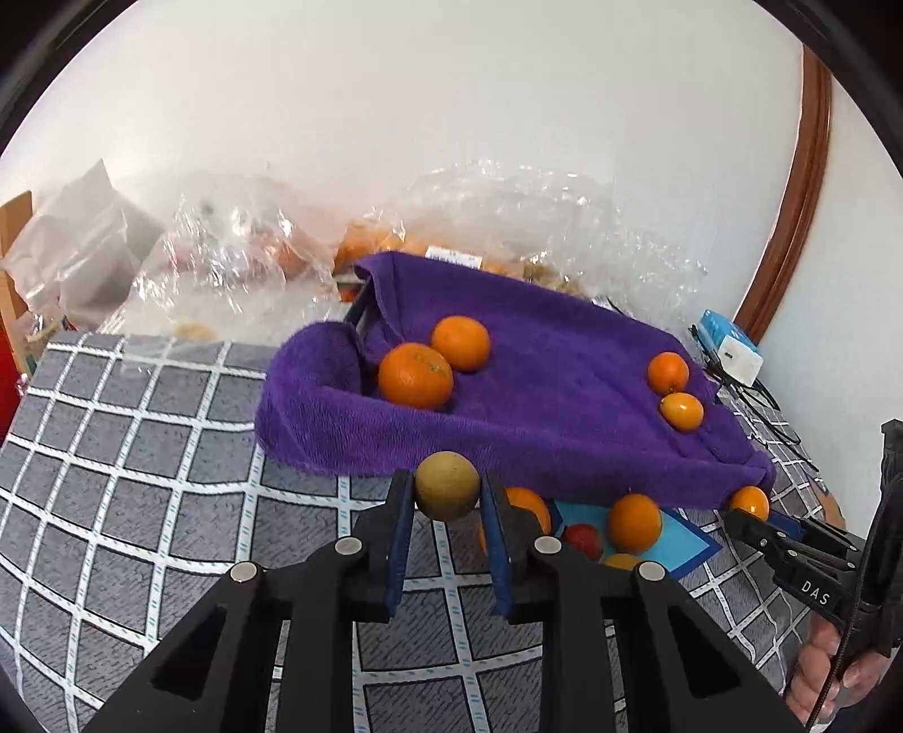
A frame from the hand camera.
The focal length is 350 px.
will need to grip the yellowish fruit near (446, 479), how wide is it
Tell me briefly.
My estimate is 2.1cm.

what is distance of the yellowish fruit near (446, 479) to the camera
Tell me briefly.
Roughly 10.7cm from the viewpoint.

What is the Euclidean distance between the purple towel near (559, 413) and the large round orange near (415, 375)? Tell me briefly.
~10.5cm

